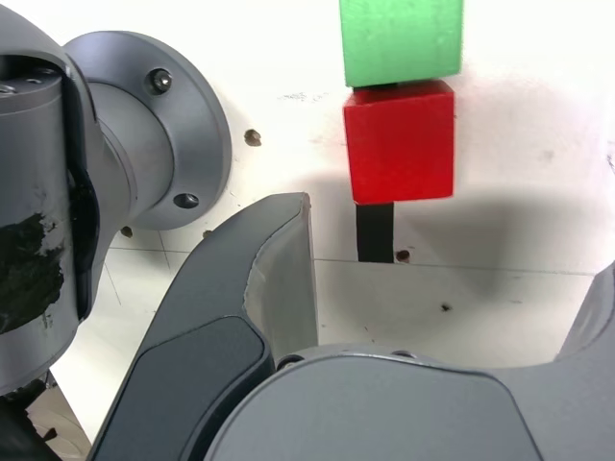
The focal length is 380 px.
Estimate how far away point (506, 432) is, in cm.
4.9
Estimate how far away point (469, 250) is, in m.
0.200
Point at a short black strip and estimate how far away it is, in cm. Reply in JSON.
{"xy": [375, 234], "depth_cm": 20.7}
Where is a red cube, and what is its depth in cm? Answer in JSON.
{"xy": [398, 142], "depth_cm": 14.0}
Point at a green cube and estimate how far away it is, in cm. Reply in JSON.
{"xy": [400, 39], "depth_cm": 12.4}
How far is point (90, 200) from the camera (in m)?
0.135
